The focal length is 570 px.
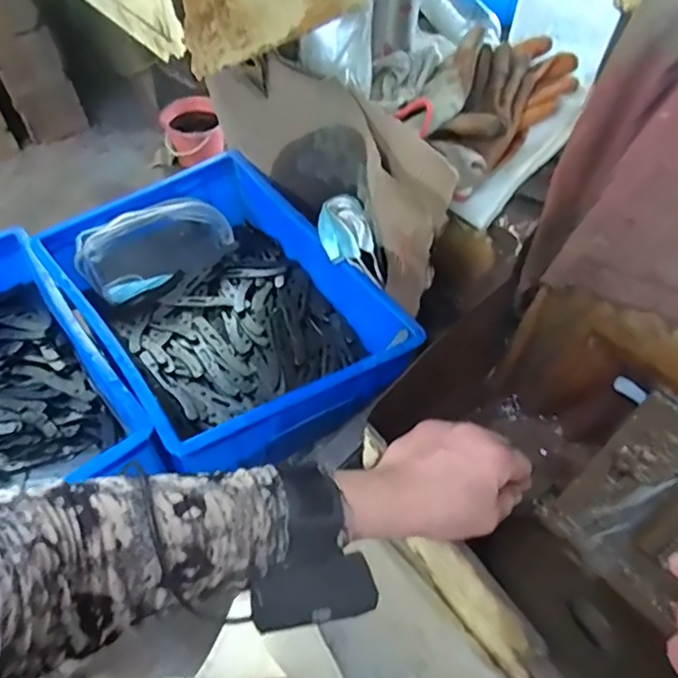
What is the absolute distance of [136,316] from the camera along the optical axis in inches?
30.36

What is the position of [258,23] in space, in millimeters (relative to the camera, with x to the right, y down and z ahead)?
(-65, -253, 462)

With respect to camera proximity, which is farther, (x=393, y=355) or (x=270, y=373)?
(x=270, y=373)

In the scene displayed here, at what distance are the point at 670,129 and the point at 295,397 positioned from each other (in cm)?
39.6

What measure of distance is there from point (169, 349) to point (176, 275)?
0.402 feet

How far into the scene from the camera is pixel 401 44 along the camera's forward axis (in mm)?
640

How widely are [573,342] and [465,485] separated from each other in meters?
0.229

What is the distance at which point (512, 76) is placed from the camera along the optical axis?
1.990 feet

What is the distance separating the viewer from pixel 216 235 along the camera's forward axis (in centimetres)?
82.5

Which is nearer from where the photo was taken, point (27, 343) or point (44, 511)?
point (44, 511)

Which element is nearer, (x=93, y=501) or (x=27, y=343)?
(x=93, y=501)

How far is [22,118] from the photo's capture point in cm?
204.2

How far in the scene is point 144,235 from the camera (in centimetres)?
78.4

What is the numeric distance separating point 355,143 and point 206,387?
1.097ft

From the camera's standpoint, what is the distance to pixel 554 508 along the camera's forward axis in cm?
58.1

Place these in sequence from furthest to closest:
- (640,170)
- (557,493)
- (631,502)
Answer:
1. (557,493)
2. (631,502)
3. (640,170)

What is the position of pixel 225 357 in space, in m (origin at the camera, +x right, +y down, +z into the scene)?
(-0.143, 0.024, 0.725)

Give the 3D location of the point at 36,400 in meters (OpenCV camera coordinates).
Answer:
(-0.359, 0.073, 0.682)

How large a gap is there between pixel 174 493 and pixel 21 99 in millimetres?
2150

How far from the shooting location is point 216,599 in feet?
2.272

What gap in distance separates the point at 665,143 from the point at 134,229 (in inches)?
24.54

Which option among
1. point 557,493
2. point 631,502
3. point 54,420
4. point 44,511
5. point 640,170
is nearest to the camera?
point 44,511

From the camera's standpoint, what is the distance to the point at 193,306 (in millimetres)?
782
